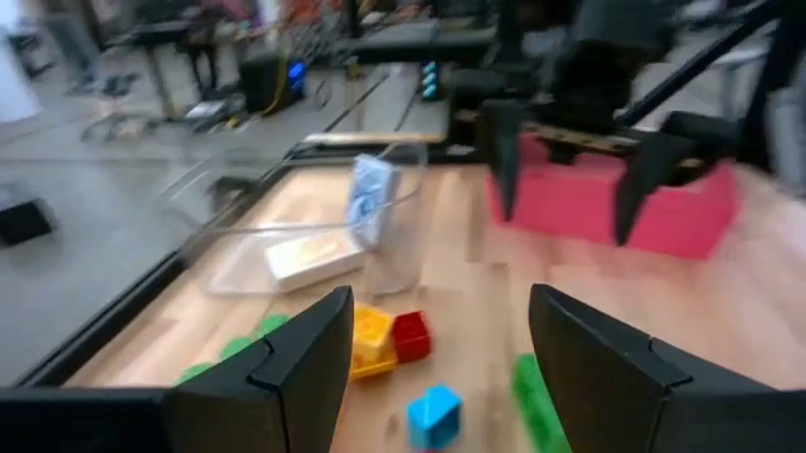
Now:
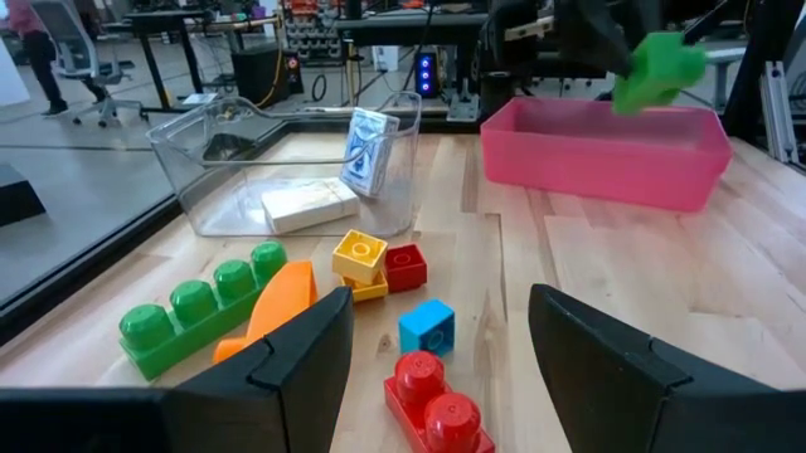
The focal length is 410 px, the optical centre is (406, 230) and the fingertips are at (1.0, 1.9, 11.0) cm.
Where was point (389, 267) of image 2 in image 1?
[396, 338]
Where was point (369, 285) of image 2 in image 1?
[376, 361]
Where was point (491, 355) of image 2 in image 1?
[499, 440]
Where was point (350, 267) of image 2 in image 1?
[357, 345]
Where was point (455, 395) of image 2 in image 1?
out of view
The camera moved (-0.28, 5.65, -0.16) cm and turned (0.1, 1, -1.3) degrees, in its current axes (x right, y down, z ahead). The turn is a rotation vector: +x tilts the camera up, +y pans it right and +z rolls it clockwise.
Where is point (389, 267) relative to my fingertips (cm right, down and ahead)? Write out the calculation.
Same point in image 1: (396, 338)
Lens distortion: small
Without the rotation = (396, 338) rotated by (-0.1, -1, 1.3) degrees = (386, 338)
Shift in y = 338 − 267 = 71 px
Pixels from centre = 338 − 230 = 108 px
Depth = (focal length × move down − pixels from centre × move ahead) ÷ shift = (410 × 5.65 − 108 × (-0.16)) ÷ 71 = (2316.5 − (-17.28)) ÷ 71 = 2333.78 ÷ 71 = 32.9 cm
Right of the camera = (x − centre x) × depth ÷ focal length = (389 − 406) × 32.9 ÷ 410 = -1.4 cm
Down from the camera = (y − centre y) × depth ÷ focal length = (267 − 230) × 32.9 ÷ 410 = 3.0 cm
From the fingertips = (right, down, depth) − fingertips = (-1.4, 3.0, 32.9) − (1.0, 1.9, 11.0) = (-2.4, 1.1, 21.9) cm
If I closed now, would that point be between the fingertips? no
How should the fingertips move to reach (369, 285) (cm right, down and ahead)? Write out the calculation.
Same point in image 1: (376, 361)
Lens distortion: small
Without the rotation = (376, 361) rotated by (-0.1, -1, 1.3) degrees = (366, 361)
Shift in y = 361 − 285 = 76 px
Pixels from centre = 361 − 230 = 131 px
Depth = (focal length × move down − pixels from centre × move ahead) ÷ shift = (410 × 5.65 − 131 × (-0.16)) ÷ 76 = (2316.5 − (-20.96)) ÷ 76 = 2337.46 ÷ 76 = 30.8 cm
Right of the camera = (x − centre x) × depth ÷ focal length = (369 − 406) × 30.8 ÷ 410 = -2.8 cm
Down from the camera = (y − centre y) × depth ÷ focal length = (285 − 230) × 30.8 ÷ 410 = 4.1 cm
From the fingertips = (right, down, depth) − fingertips = (-2.8, 4.1, 30.8) − (1.0, 1.9, 11.0) = (-3.8, 2.2, 19.8) cm
If I closed now, would that point be between the fingertips? no
